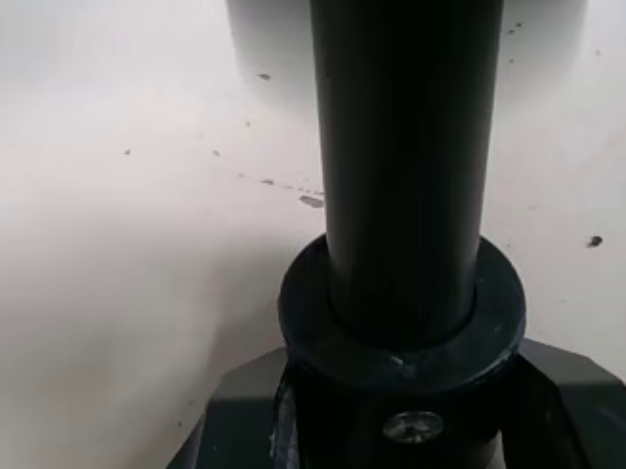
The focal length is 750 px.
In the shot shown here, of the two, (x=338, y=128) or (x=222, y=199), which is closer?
(x=338, y=128)

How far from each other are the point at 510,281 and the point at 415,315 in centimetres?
1.4

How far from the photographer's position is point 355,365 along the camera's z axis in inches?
3.10

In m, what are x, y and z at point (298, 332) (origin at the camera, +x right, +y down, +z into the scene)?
(-0.001, 0.011, 0.083)

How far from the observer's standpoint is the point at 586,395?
7.2cm

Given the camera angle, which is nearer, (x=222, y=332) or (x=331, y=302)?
(x=331, y=302)

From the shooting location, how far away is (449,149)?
6.6 centimetres

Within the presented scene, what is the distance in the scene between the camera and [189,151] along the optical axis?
13.9 cm

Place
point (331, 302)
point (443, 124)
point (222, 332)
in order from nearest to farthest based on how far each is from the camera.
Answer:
point (443, 124), point (331, 302), point (222, 332)

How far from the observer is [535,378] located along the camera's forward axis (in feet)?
0.256

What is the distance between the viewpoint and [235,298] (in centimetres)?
11.5

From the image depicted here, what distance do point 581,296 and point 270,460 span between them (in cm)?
6.5

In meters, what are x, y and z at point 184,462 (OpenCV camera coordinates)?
(-0.012, 0.021, 0.069)

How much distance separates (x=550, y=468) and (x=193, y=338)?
2.22 inches

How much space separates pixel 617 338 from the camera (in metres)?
0.107

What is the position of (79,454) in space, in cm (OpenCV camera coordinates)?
(-3.1, 2.9, 9.7)

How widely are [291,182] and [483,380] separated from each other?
65 millimetres

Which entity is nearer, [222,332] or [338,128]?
[338,128]

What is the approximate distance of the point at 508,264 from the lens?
0.284ft

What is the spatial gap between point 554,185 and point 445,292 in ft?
0.208

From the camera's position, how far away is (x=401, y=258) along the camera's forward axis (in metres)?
0.073

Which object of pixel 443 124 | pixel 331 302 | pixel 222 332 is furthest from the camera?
pixel 222 332
